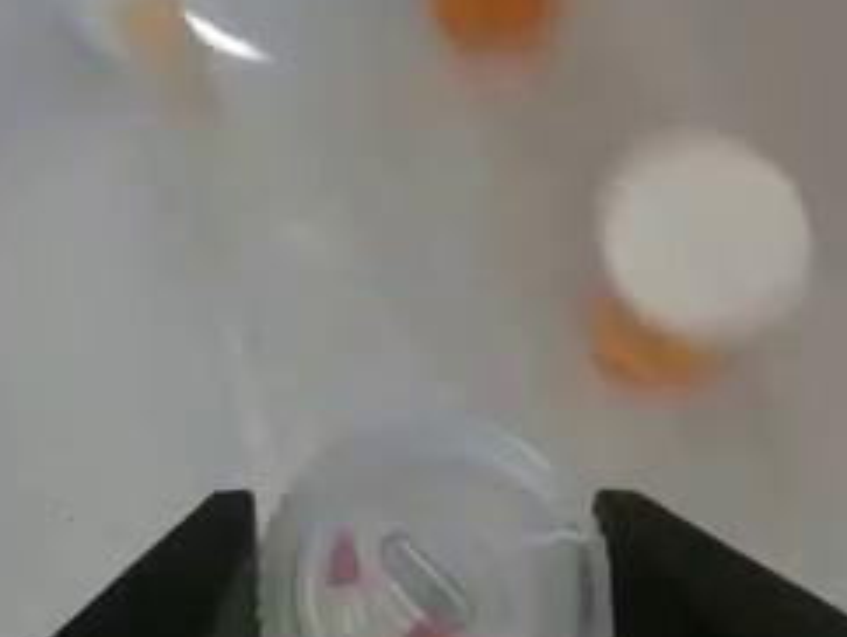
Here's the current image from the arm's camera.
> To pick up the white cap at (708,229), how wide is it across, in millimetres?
45 millimetres
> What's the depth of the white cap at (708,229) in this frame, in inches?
9.8 inches
